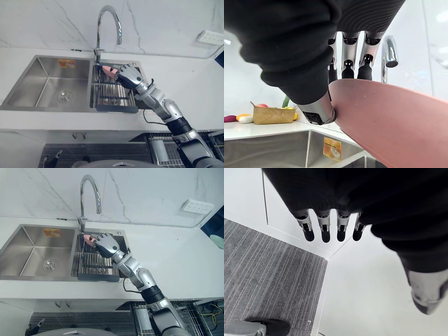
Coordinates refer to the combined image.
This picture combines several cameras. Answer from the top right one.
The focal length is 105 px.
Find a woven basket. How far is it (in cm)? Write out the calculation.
Location: (273, 116)
Edge pixels: (253, 113), (296, 118)
Span in the image = sqrt((296 - 253)^2 + (118 - 113)^2) = 43 px
True span: about 31.1 cm
Distance = focal length * true span / span in the image = 105 * 31.1 / 43 = 75.9 cm
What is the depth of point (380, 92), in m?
0.072
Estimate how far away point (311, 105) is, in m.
0.077
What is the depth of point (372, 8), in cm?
5.5
